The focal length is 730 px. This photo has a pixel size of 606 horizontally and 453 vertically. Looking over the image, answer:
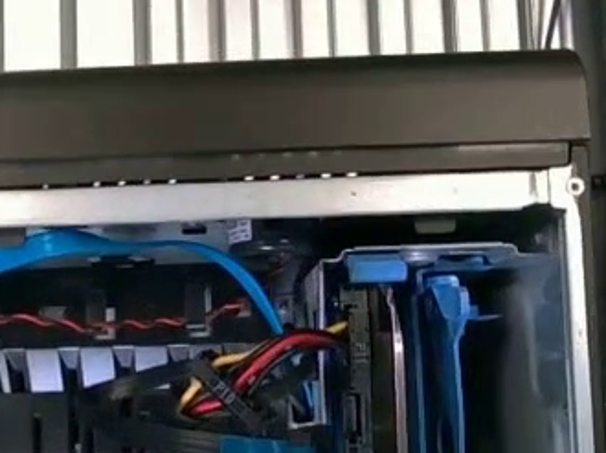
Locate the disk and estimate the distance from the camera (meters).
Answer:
(379,378), 0.219 meters

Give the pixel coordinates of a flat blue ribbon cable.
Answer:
[61,243]

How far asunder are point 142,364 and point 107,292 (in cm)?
3.0

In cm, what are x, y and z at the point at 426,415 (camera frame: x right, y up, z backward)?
(4.3, -6.7, -25.4)

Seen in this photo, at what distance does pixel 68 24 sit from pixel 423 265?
0.26 meters

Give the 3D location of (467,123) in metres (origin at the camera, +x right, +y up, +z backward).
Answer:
(0.045, 0.028, -0.212)

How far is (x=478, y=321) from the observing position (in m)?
0.27

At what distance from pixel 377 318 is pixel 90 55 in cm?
25.0

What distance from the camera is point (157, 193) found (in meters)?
0.20

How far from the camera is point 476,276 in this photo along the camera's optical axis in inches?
10.38

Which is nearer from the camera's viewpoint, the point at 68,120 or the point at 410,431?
the point at 68,120

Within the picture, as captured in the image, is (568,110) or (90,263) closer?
(568,110)

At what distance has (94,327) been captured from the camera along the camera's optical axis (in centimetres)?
23.4

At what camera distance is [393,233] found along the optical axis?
0.746 feet

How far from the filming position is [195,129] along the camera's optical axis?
0.675 ft

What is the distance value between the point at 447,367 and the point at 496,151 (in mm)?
77

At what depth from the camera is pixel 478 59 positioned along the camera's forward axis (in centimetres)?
21.9

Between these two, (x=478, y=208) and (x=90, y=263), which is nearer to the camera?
(x=478, y=208)

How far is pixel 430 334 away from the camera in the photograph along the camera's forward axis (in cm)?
25.8
